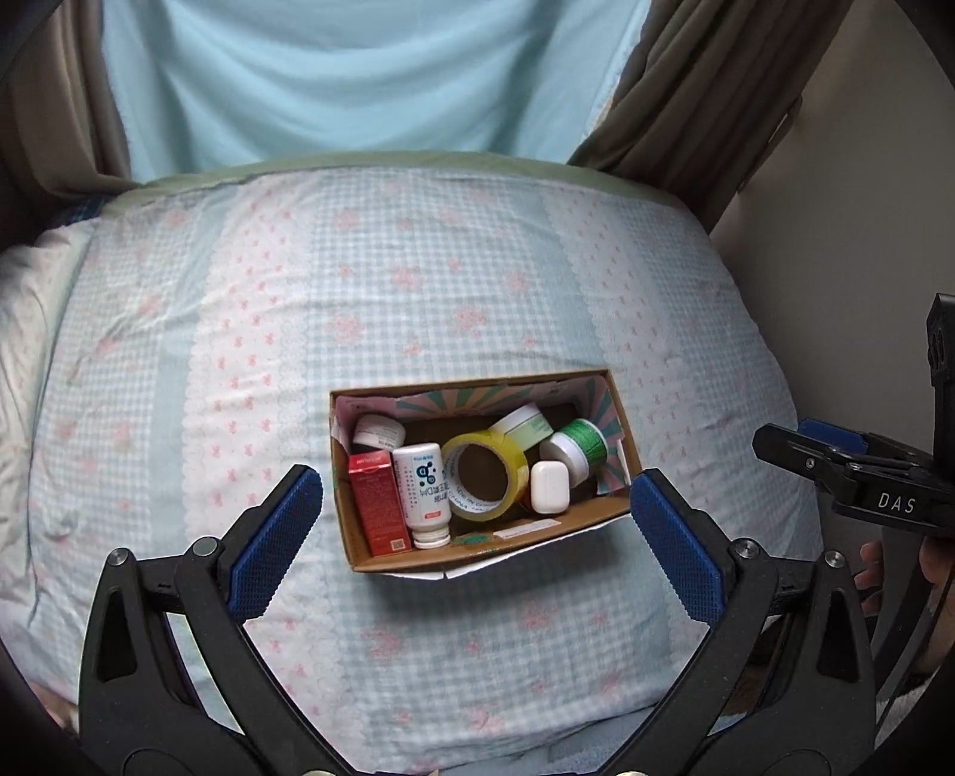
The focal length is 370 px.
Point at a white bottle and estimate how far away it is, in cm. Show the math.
Location: (424, 486)
Edge pixels: (400, 501), (448, 492)
Span in the image = sqrt((448 - 400)**2 + (501 - 492)**2) = 49 px
Physical span ~ 4.8 cm
Distance = focal length * physical span / span in the image = 370 * 4.8 / 49 = 36.2 cm
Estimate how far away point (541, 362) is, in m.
0.514
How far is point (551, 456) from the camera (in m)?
0.408
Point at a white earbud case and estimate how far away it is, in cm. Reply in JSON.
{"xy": [548, 486], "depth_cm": 38.2}
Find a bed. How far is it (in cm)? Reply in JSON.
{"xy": [416, 288], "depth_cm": 52.1}
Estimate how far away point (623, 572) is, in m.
0.405
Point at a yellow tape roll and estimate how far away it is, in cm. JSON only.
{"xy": [483, 476], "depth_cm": 42.8}
